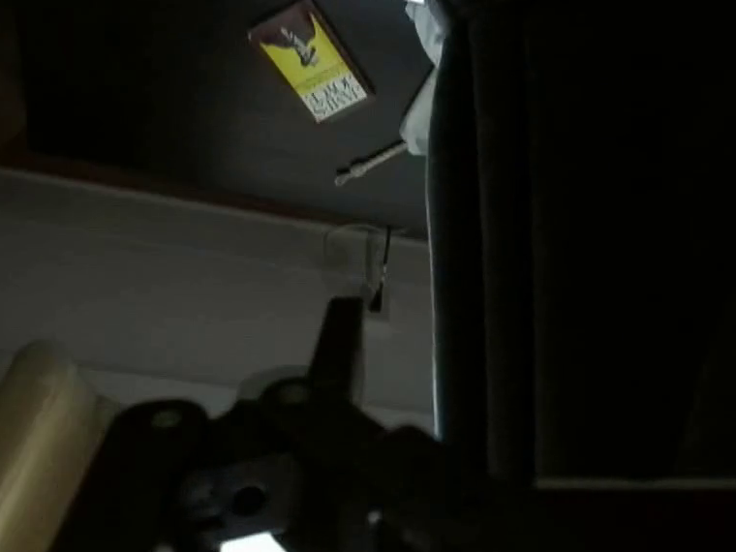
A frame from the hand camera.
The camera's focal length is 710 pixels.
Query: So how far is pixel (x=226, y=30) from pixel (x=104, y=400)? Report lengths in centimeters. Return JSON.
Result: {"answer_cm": 65.6}
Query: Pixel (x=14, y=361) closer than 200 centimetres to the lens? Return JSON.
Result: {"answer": true}
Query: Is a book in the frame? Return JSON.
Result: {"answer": true}
